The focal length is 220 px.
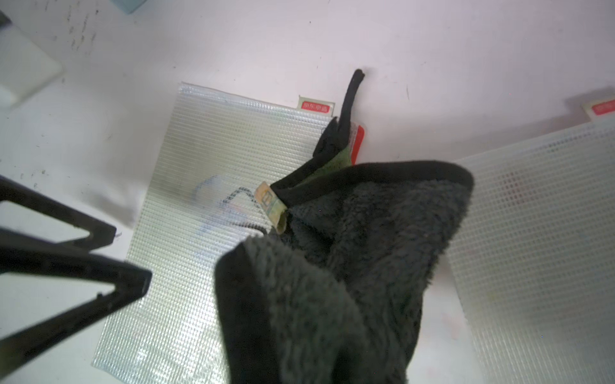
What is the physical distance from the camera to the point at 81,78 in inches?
8.71

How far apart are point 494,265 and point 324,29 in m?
0.219

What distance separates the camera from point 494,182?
15.7cm

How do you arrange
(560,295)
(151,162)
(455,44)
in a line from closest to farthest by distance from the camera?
(560,295), (455,44), (151,162)

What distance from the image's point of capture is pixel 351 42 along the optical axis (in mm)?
183

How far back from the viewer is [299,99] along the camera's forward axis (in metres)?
0.184

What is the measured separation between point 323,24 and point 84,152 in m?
0.253

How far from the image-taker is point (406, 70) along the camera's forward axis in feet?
0.571

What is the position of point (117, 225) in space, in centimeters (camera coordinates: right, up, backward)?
(-17.3, -2.9, -19.7)

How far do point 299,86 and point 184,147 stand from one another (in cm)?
11.4

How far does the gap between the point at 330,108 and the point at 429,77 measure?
8.1 centimetres

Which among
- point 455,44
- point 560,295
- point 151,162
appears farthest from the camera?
point 151,162

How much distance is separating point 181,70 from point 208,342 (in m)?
0.225

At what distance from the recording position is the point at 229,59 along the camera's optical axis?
0.198 m

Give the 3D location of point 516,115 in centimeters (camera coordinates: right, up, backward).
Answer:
(15.6, 5.3, -16.0)

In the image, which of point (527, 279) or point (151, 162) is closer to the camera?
point (527, 279)

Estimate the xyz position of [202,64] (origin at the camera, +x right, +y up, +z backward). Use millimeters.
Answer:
(-97, 111, -201)

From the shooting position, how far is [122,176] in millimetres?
201

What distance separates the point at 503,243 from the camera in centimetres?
15.2

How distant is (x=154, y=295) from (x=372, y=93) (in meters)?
0.241

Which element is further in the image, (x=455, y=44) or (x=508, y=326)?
(x=455, y=44)

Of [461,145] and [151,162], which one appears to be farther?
[151,162]

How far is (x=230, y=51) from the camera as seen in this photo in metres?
0.198
